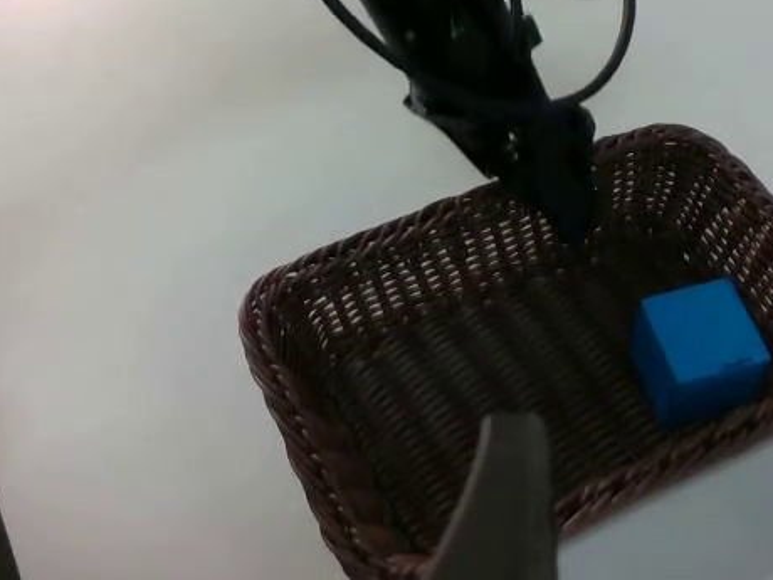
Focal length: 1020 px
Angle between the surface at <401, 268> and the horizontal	75 deg
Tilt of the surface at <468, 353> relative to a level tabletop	1 deg
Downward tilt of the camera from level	55 deg
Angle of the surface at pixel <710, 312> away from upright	89 deg
